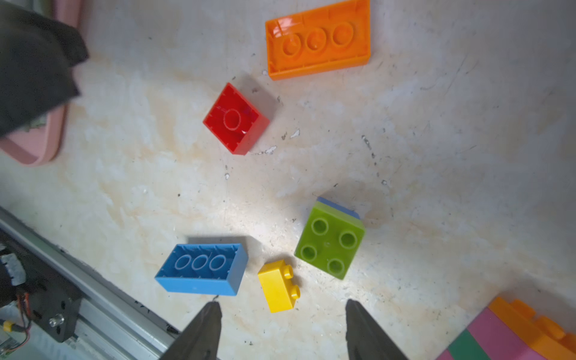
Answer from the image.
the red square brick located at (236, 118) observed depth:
140 mm
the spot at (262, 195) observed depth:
161 mm
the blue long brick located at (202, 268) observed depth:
154 mm
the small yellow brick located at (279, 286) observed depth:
151 mm
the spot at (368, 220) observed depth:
143 mm
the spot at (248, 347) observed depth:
184 mm
